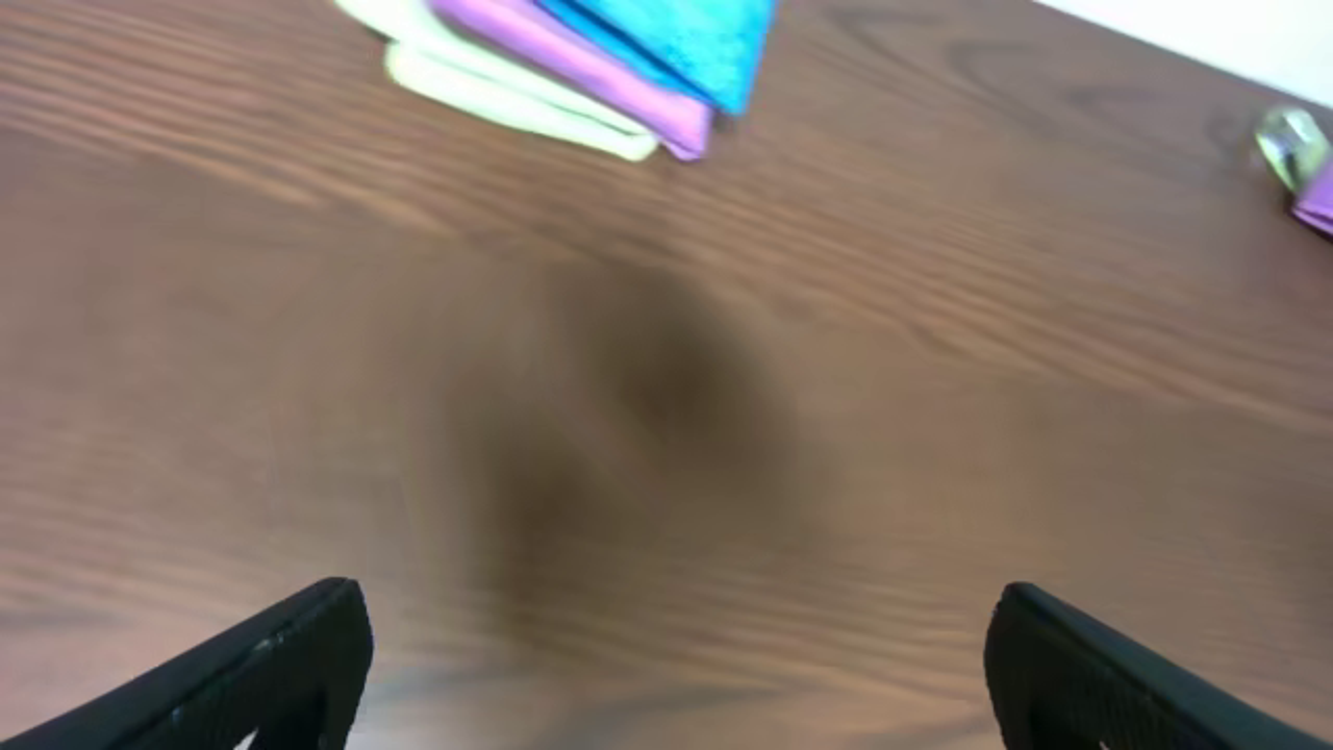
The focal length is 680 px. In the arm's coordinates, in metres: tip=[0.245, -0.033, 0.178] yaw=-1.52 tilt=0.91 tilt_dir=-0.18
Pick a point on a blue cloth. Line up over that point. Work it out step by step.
Blue cloth: at (688, 42)
Spot straight below the gripper: (529, 655)
Gap right in the picture ≈ 0.039 m
Gap up in the picture ≈ 0.258 m
Picture right, in the arm's axes = (cos(yaw), sin(yaw)) = (cos(-1.52), sin(-1.52)) = (0.051, -0.999)
Picture up, in the arm's axes = (-sin(yaw), cos(yaw)) = (0.999, 0.051)
Move = gap right × picture right + gap up × picture up = 0.039 × (0.051, -0.999) + 0.258 × (0.999, 0.051) = (0.260, -0.026) m
New position = tip + move = (0.245, -0.033) + (0.260, -0.026) = (0.505, -0.059) m
Length of the move = √(0.260² + (-0.026)²) = 0.261 m
Already lined up (within 0.02 m)? 0.261 ≥ 0.02, so no
